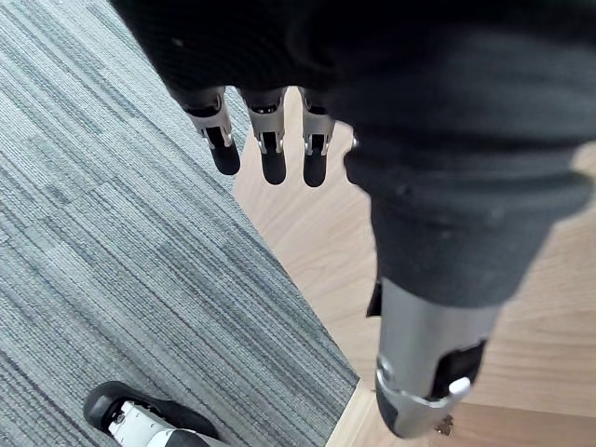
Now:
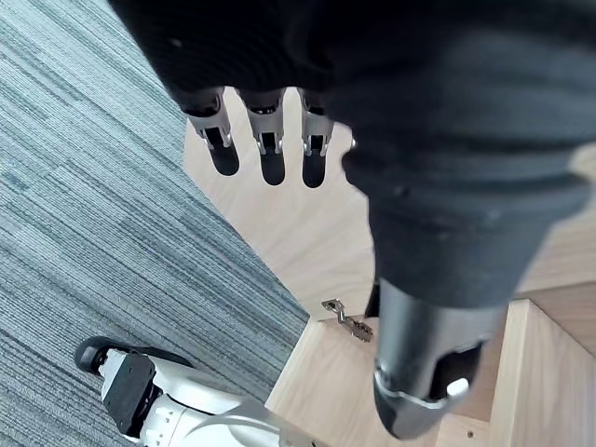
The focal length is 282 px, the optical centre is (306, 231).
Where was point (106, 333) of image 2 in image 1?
[125, 378]
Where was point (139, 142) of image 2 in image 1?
[189, 163]
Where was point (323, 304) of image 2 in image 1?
hidden
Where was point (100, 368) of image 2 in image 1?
[111, 426]
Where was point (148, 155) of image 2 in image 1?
[197, 176]
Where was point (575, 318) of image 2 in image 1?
out of view
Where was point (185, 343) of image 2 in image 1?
[212, 399]
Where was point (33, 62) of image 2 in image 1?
[95, 77]
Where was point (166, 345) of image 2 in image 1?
[189, 399]
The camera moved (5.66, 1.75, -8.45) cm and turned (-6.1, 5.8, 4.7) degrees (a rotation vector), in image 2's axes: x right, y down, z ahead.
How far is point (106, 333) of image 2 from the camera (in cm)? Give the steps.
Same point in image 1: (125, 378)
Lens distortion: small
With the camera's turn undone = (125, 378) rotated by (6.1, -5.8, -4.7) degrees = (105, 366)
Disparity in y = 366 − 333 = 33 px
Pixels from centre = 366 − 231 = 135 px
Depth = (focal length × move down − pixels from centre × move ahead) / disparity = (282 × 1.75 − 135 × (-8.45)) / 33 = (493.5 − (-1140.75)) / 33 = 1634.25 / 33 = 49.5 cm
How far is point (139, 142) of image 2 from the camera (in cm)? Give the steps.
Same point in image 1: (189, 163)
Lens distortion: small
With the camera's turn undone = (189, 163) rotated by (6.1, -5.8, -4.7) degrees = (143, 138)
Disparity in x = 143 − 139 = 4 px, too small to triangulate
Depth by eye ≈ 63.8 cm
